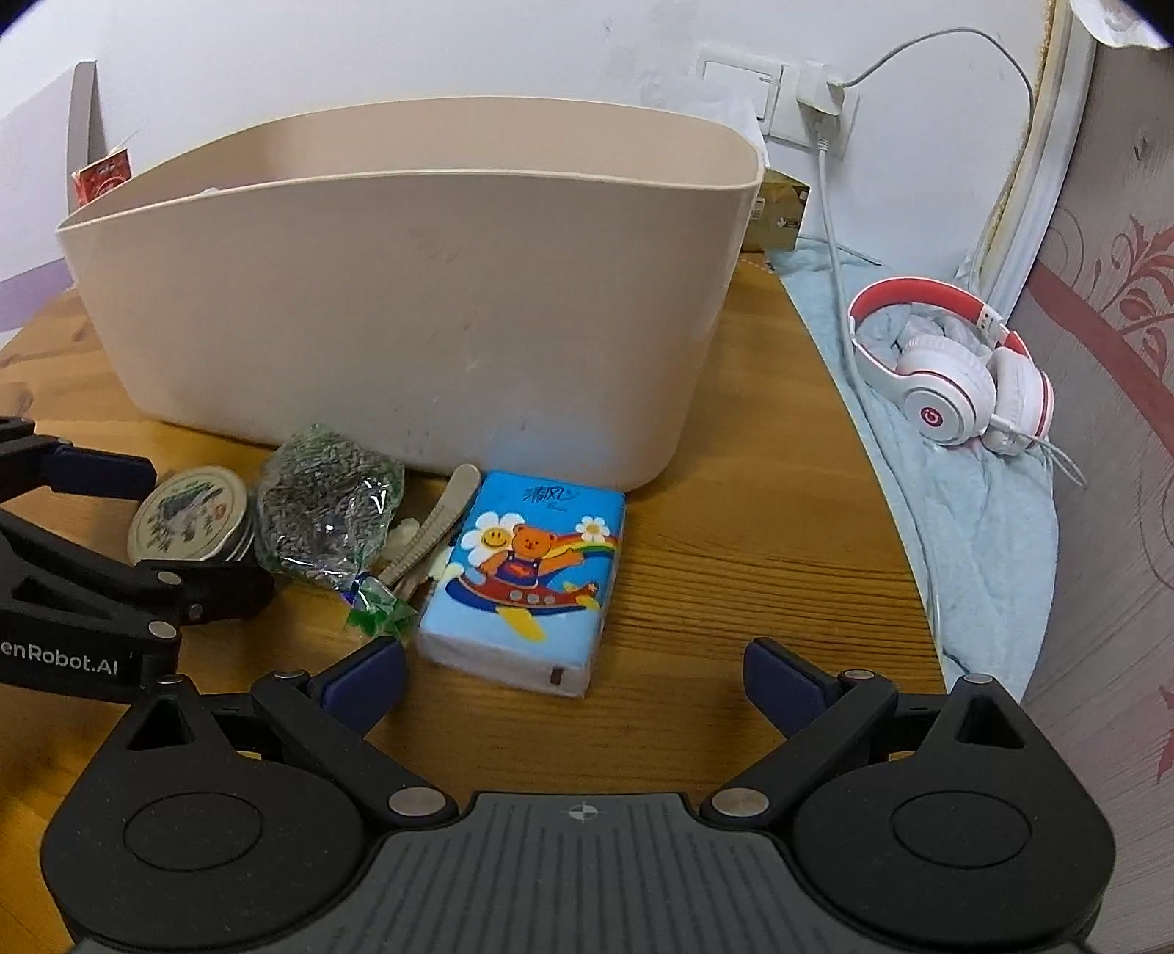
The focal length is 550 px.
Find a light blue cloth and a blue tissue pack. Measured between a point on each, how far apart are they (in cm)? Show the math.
Light blue cloth: pixel (988, 511), depth ≈ 35.4 cm
Blue tissue pack: pixel (515, 610), depth ≈ 14.9 cm
Difference across the image ≈ 34.9 cm
Depth difference = 35.4 - 14.9 = 20.5 cm
Straight-line distance = √(difference across the image² + depth difference²) = √(34.9² + 20.5²) = 40.5 cm
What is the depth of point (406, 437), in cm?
18.3
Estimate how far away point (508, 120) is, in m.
0.256
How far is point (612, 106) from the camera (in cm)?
24.1
